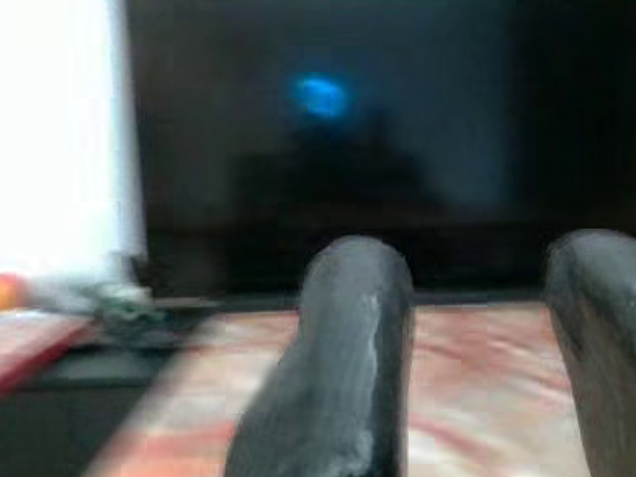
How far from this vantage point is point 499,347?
26.07 inches

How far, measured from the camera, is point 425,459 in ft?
1.47

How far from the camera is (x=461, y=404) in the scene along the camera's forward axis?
1.742ft

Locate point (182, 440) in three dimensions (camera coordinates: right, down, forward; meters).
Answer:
(-0.105, 0.159, 0.519)

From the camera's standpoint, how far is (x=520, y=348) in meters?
0.65

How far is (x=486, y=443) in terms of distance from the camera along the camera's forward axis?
1.514 feet

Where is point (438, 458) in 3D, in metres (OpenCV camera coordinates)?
(0.085, 0.155, 0.449)

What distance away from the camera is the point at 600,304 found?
0.08 meters

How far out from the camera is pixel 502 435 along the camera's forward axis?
470 millimetres

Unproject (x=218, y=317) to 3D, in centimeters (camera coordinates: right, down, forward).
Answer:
(-12.6, 10.3, 85.4)

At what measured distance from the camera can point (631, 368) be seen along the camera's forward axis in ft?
0.22

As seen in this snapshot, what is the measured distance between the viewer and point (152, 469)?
1.576ft
